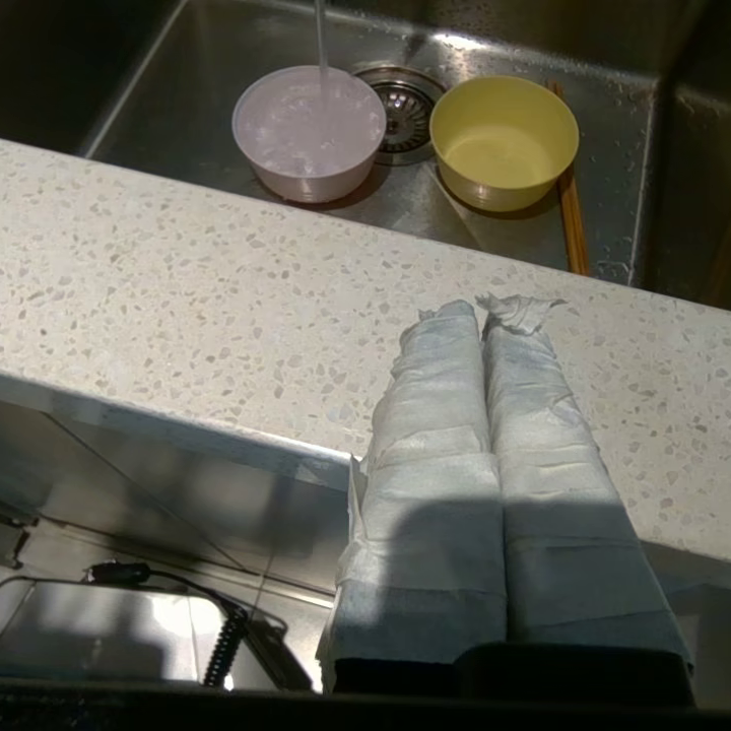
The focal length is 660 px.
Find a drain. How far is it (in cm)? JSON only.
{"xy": [407, 92], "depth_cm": 59.7}
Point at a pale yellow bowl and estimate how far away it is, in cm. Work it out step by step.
Position in the image: (503, 125)
Edge pixels: (437, 159), (576, 123)
Size in pixels = sqrt((576 - 437)^2 + (159 - 123)^2) = 144 px
Real size: about 11.7 cm
Depth = focal length * real size / size in pixels = 660 * 11.7 / 144 = 53.6 cm
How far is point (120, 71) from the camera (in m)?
0.58
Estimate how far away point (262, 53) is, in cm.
61.4
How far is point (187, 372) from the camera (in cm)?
22.4
